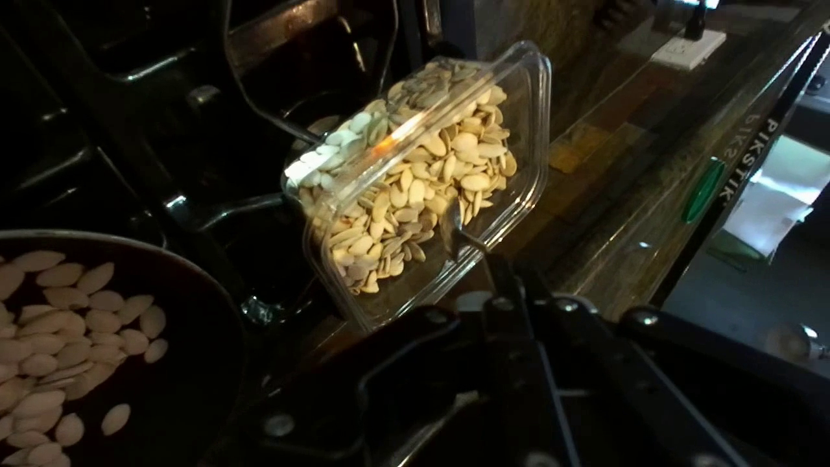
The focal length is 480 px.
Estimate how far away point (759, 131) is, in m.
0.687
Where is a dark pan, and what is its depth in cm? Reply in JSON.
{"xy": [179, 391], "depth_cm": 27.9}
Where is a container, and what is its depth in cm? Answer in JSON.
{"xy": [379, 163], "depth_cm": 25.8}
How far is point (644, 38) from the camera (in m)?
0.662
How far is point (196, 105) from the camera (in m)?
0.271
